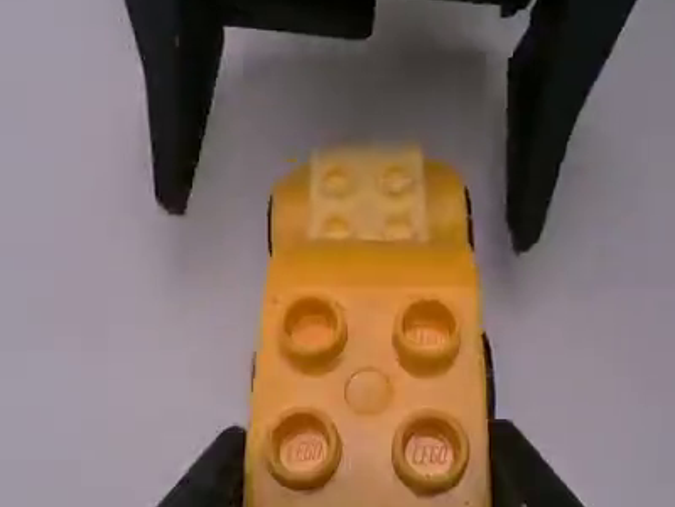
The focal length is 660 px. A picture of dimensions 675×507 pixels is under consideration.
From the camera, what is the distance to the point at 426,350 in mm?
86

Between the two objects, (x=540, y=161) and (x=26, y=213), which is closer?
(x=540, y=161)

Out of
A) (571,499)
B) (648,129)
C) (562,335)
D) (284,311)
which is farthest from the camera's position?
(648,129)

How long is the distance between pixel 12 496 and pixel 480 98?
19.8cm

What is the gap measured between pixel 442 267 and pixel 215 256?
13.8cm

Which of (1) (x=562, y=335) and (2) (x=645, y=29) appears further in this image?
(2) (x=645, y=29)

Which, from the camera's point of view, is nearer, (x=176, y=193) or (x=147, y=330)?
(x=176, y=193)

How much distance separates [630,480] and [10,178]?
227mm

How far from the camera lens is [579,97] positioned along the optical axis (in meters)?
0.165

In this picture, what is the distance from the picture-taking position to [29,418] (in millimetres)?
198

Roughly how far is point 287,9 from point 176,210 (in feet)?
0.247

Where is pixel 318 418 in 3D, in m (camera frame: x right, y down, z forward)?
(-0.002, 0.020, 0.082)

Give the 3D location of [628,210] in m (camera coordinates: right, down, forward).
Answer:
(0.097, -0.014, 0.216)

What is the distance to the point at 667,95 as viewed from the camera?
0.782 ft

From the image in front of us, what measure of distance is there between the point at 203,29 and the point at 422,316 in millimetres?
134

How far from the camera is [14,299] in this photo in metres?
0.218

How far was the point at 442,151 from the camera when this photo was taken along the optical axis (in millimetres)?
234

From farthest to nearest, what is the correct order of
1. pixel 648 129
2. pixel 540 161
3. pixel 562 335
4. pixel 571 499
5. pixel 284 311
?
pixel 648 129 > pixel 562 335 > pixel 540 161 > pixel 284 311 > pixel 571 499

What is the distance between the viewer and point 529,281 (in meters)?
0.206

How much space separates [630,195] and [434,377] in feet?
0.532

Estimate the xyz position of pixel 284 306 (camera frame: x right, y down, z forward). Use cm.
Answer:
(-0.7, 0.7, 9.1)

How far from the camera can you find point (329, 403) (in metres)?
0.085

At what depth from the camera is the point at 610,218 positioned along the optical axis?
0.703 ft
